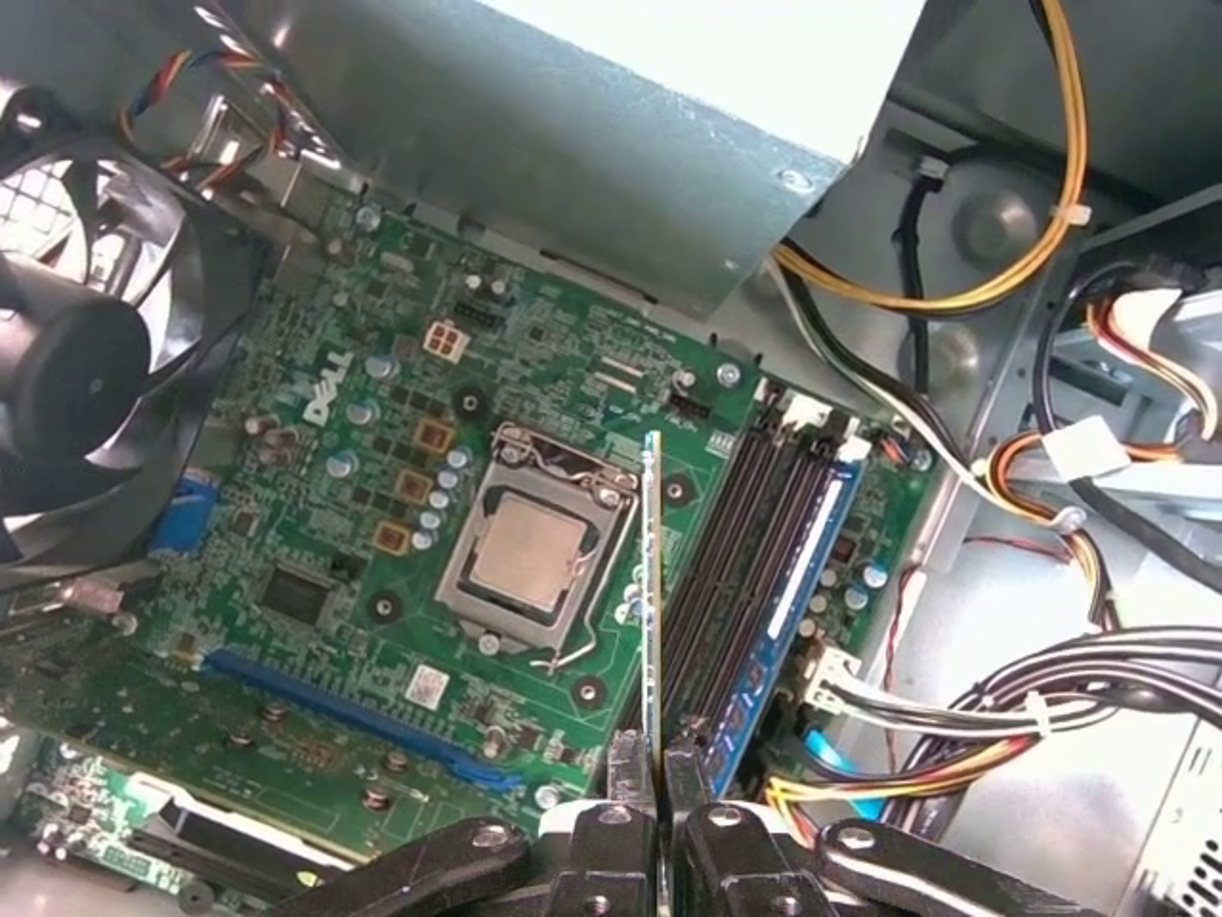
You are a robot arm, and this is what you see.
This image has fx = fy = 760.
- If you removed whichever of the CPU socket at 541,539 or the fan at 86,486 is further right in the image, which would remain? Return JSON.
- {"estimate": "the fan"}
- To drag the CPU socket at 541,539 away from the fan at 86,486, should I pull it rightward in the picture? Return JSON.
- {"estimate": "yes"}
